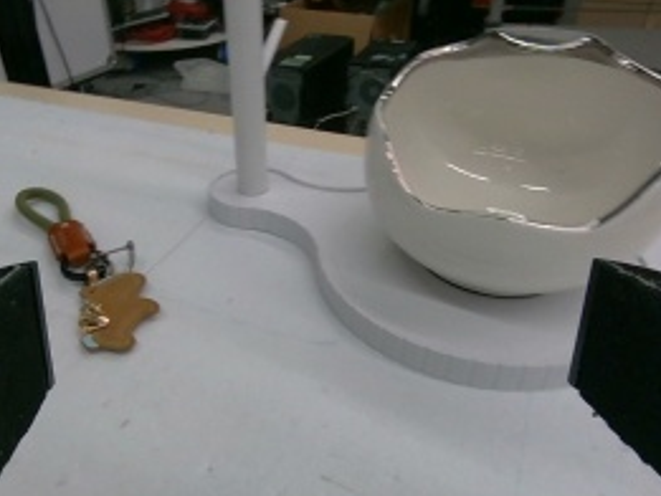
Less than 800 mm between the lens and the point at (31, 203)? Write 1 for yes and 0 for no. 1
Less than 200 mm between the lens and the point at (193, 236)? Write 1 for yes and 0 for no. 0
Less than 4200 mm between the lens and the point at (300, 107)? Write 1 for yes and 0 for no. 1
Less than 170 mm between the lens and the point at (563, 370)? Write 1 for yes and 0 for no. 0
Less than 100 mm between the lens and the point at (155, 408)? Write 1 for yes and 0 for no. 0
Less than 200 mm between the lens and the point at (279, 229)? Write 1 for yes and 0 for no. 0
